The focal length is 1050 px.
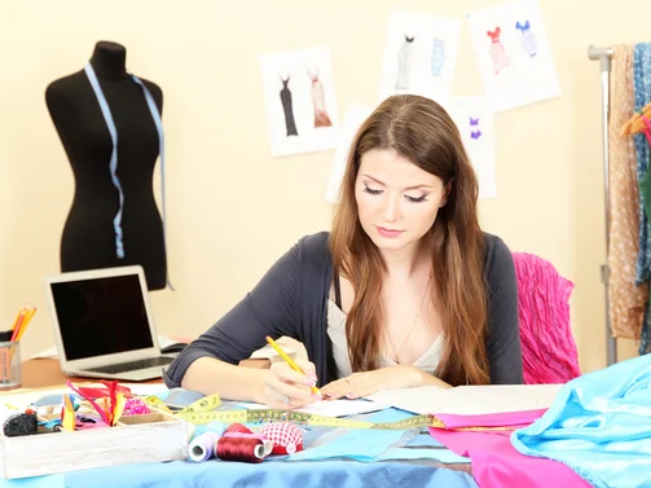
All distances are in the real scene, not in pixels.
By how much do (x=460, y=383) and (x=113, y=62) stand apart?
1829 millimetres

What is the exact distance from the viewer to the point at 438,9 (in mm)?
4165

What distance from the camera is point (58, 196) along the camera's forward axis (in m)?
4.27

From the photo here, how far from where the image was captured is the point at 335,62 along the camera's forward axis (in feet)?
13.8

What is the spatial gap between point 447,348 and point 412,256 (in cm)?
24

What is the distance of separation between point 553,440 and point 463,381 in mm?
755

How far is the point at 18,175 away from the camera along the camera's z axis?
426cm

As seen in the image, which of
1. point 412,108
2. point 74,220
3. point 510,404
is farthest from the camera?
point 74,220

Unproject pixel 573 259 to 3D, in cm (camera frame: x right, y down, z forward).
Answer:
(98, 6, 412)

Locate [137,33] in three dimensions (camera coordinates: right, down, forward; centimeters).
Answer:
(-75, -84, 423)

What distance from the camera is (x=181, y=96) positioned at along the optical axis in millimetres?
4238

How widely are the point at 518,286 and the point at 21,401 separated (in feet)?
4.21

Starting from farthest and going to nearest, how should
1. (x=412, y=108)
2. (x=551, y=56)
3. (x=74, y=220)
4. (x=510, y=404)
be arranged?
(x=551, y=56) > (x=74, y=220) > (x=412, y=108) > (x=510, y=404)

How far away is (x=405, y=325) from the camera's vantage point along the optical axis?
234 cm

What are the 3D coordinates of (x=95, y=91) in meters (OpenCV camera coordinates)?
(-0.76, -0.50, 3.47)

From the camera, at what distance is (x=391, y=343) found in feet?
7.61

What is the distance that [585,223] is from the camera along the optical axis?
4111 millimetres

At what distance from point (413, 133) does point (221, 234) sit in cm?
219

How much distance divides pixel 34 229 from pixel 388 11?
5.51 ft

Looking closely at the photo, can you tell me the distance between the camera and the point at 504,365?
2294 millimetres

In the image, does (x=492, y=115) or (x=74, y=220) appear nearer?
(x=74, y=220)

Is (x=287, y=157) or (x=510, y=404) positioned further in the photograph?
(x=287, y=157)

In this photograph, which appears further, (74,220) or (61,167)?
(61,167)
